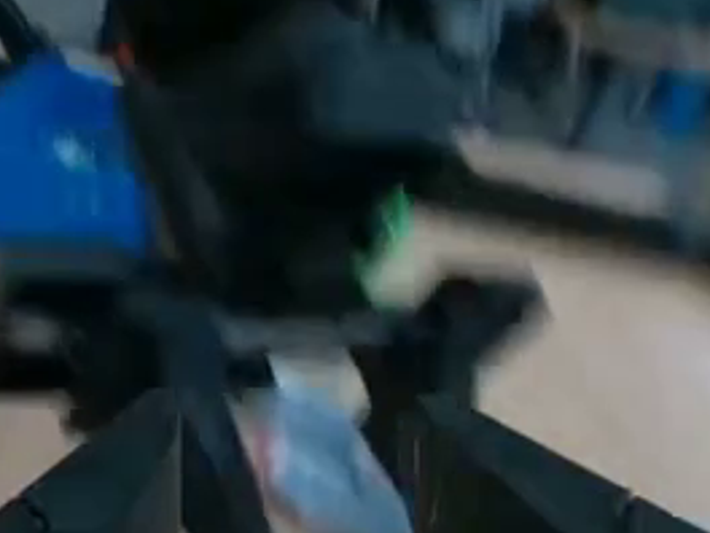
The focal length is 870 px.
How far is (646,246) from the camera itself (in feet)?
2.233

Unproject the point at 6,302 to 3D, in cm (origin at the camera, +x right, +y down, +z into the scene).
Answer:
(-8.8, 0.9, 21.2)

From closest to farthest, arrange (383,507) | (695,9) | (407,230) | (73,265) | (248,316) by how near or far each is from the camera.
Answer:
(73,265)
(248,316)
(383,507)
(407,230)
(695,9)

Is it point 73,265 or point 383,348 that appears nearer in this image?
point 73,265

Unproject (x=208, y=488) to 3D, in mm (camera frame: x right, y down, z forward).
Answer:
(-35, 52, 203)

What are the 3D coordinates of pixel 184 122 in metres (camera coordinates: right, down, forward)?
(-0.051, -0.043, 0.259)

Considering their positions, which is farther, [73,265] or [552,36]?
[552,36]

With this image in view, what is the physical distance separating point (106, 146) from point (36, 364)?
1.172 ft

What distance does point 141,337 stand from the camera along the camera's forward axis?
0.702ft

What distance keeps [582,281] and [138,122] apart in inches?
15.94

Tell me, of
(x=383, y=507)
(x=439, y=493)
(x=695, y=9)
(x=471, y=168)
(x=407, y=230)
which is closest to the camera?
(x=439, y=493)

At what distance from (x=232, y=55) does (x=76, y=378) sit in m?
0.105

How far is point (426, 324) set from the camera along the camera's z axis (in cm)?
27.5

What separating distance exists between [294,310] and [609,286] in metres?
0.405

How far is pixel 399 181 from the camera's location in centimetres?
25.0

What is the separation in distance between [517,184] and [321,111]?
1.545 feet

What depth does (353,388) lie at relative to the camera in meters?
0.427

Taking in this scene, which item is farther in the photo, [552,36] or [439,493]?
[552,36]

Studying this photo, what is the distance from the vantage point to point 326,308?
0.879 feet

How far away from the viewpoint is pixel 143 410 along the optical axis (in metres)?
0.096

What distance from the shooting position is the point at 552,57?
2171 mm

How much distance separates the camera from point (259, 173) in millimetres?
239
